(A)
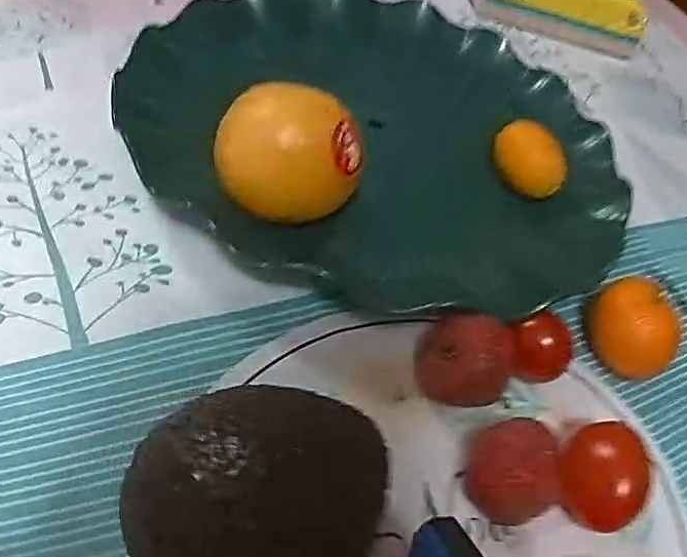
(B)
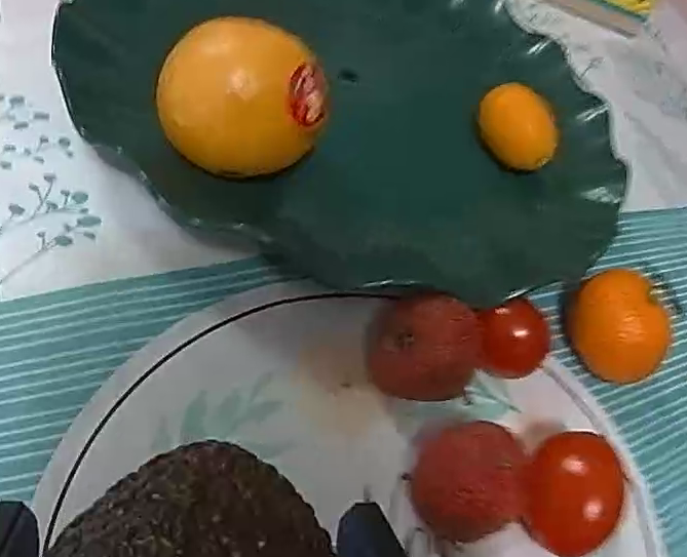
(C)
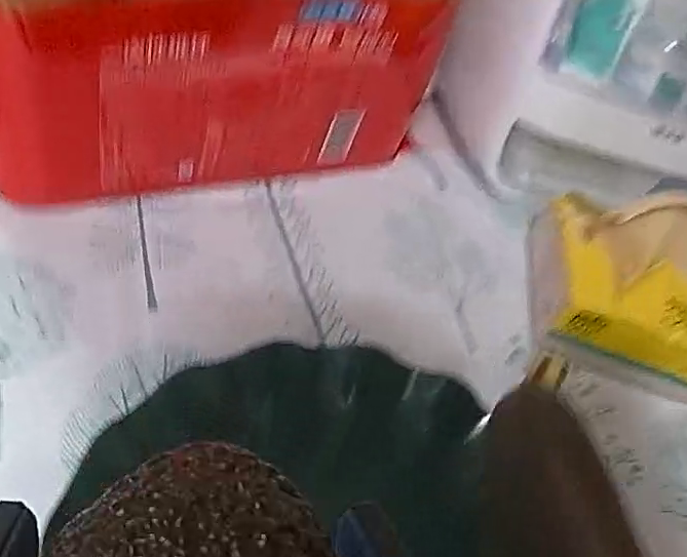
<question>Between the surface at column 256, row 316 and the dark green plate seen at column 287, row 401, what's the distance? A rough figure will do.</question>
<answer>3 inches</answer>
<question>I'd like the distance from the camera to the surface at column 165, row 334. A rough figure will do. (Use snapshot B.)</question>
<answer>7 inches</answer>
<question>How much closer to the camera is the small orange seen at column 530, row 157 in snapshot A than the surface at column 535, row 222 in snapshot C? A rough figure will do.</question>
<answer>6 inches</answer>
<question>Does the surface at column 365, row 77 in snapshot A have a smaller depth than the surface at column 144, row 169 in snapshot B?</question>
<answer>no</answer>
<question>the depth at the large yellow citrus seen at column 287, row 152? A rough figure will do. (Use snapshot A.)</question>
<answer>8 inches</answer>
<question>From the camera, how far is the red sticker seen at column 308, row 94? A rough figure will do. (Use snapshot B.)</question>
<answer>8 inches</answer>
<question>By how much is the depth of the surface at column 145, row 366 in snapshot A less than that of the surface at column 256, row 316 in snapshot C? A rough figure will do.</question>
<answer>5 inches</answer>
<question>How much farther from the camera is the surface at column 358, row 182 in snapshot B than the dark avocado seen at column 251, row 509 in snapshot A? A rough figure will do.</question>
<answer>4 inches</answer>
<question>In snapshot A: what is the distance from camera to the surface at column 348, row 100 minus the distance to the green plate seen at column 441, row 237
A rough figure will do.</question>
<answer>2 inches</answer>
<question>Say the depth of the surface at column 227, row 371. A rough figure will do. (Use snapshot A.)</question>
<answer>8 inches</answer>
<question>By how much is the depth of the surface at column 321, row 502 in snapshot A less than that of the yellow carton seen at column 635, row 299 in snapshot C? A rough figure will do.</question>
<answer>9 inches</answer>
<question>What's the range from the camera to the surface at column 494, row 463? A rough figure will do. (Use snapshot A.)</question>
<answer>7 inches</answer>
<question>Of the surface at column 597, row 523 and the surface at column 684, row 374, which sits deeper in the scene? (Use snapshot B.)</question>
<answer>the surface at column 684, row 374</answer>
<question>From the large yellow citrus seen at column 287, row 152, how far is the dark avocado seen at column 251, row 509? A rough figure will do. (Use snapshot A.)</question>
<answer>5 inches</answer>
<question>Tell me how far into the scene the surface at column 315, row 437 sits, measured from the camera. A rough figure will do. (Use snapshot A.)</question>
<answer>5 inches</answer>
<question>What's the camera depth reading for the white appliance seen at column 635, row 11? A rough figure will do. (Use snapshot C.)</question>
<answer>17 inches</answer>
